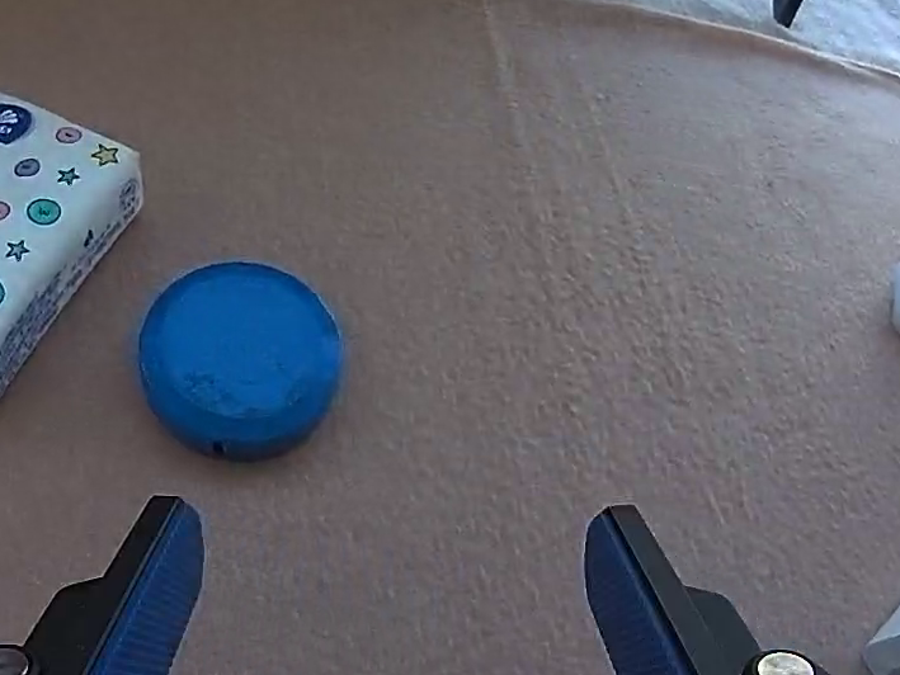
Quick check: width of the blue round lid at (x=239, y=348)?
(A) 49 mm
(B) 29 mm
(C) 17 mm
A
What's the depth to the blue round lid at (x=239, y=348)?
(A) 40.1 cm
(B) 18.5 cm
B
